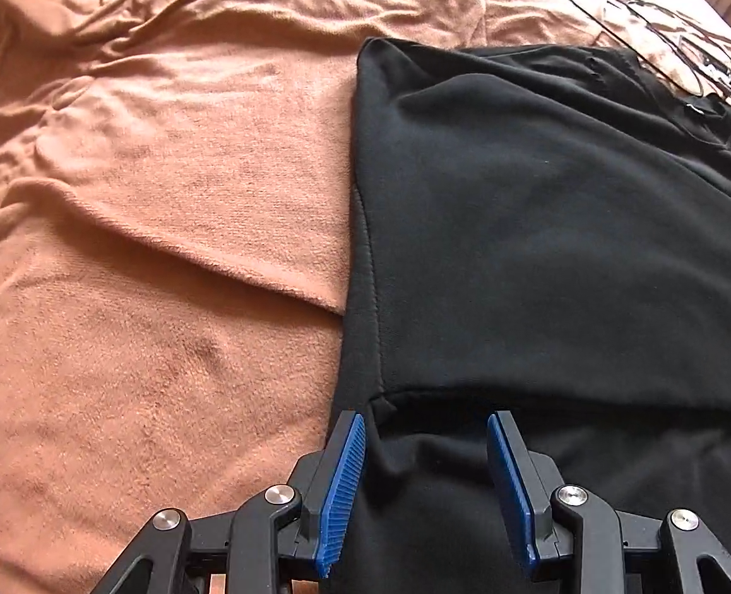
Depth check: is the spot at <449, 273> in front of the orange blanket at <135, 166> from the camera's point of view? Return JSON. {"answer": true}
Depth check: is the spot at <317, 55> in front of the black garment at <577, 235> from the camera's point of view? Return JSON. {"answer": false}
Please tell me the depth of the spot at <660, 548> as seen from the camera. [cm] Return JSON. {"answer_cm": 5}
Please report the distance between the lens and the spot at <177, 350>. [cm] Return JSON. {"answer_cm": 17}
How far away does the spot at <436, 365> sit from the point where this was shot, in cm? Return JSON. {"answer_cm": 16}
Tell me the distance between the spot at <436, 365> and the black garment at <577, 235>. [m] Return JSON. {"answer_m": 0.11}
